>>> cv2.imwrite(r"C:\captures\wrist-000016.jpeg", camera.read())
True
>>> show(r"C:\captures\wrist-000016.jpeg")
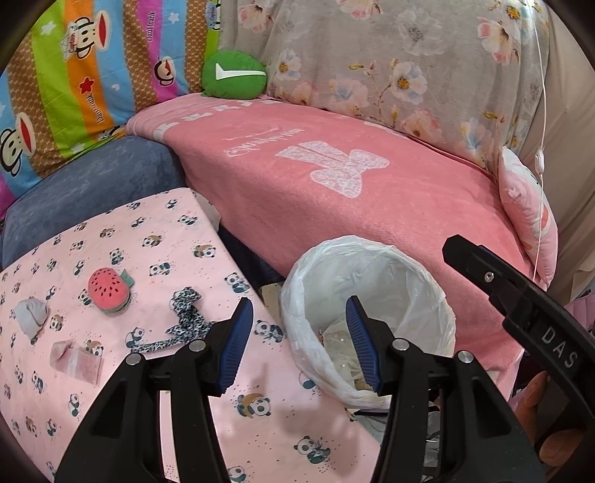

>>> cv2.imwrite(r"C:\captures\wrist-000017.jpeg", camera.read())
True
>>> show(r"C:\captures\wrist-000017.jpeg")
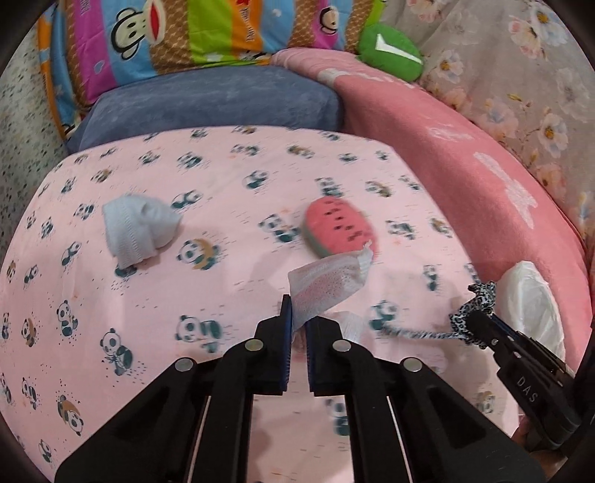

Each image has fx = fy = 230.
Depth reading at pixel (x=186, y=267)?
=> 17.4 cm
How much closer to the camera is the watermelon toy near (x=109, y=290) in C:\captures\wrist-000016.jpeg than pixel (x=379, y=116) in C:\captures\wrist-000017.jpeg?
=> 27.3 cm
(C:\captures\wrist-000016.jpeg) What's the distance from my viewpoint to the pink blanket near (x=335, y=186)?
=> 43.2 cm
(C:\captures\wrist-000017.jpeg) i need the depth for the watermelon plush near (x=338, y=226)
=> 18.5 cm
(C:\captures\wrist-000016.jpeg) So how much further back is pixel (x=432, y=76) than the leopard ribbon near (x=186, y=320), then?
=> 35.8 cm
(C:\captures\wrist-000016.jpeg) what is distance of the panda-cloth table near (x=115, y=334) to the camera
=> 20.6 cm
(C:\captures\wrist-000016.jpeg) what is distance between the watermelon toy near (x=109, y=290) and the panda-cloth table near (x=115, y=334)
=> 5.9 cm
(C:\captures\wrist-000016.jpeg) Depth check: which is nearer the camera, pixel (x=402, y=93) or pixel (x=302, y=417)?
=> Pixel (x=302, y=417)
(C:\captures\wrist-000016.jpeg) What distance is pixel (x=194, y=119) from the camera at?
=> 67.1 cm
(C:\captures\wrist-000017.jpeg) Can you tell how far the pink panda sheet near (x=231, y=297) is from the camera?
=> 16.8 cm
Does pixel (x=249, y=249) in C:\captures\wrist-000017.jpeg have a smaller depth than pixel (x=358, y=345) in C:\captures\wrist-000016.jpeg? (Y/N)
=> N
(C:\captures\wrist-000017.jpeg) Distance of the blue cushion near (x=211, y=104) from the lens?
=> 41.8 cm
